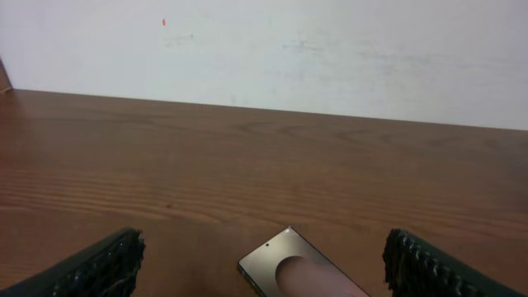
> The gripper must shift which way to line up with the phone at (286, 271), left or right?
right
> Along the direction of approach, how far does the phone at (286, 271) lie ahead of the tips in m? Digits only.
0.115
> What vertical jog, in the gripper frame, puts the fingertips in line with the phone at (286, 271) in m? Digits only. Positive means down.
0.154
